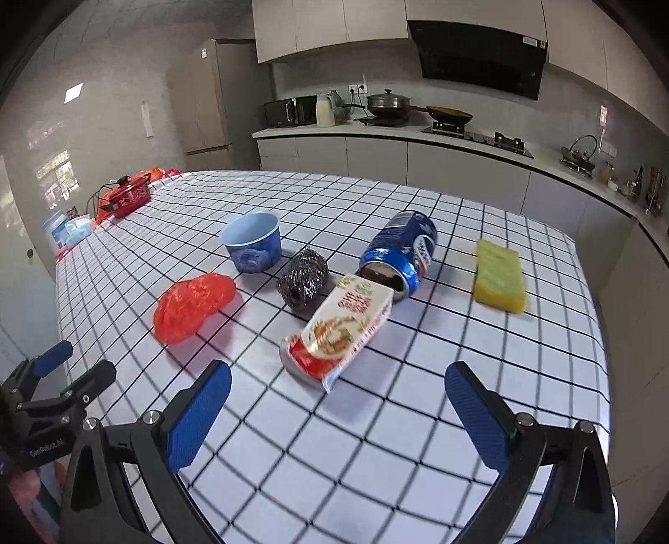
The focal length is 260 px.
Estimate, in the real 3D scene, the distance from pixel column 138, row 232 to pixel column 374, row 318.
About 61 centimeters

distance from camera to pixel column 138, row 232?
About 48 centimeters

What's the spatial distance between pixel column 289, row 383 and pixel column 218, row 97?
About 222 centimeters

